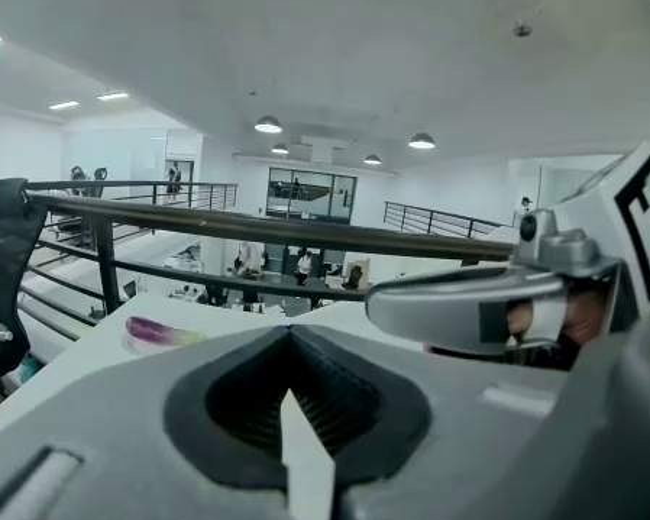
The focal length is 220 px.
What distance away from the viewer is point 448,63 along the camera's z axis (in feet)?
7.952

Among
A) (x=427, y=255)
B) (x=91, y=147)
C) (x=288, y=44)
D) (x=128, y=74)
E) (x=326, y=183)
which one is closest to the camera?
(x=427, y=255)

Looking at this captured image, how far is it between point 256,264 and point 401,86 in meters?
6.809

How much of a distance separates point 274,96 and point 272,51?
1.542 m

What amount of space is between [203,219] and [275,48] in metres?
3.614

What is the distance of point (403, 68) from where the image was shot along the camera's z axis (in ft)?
9.114

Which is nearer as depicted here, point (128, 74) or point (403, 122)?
point (128, 74)

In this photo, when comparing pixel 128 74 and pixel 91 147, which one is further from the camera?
pixel 91 147

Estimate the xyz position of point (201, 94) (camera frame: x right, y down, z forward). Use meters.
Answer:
(-2.211, -3.023, 2.906)

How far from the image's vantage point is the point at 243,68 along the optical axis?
284.1cm

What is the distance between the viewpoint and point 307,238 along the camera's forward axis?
0.677 metres

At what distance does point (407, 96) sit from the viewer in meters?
3.628

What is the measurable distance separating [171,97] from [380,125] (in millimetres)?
4975

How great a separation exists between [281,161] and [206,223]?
7003 millimetres

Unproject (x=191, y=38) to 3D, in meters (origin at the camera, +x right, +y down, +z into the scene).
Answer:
(-1.825, -3.163, 1.787)

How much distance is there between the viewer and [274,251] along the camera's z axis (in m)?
8.323

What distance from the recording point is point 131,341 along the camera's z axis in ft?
1.181

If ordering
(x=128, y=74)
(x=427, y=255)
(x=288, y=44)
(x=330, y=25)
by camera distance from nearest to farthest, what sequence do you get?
(x=427, y=255)
(x=128, y=74)
(x=330, y=25)
(x=288, y=44)

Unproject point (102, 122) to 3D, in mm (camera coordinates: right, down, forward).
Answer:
(-5769, -3435, 3190)

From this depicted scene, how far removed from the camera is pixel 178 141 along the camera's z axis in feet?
14.161

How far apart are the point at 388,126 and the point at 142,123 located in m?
6.532

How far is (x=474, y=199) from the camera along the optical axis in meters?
5.424

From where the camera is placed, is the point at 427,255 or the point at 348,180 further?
the point at 348,180
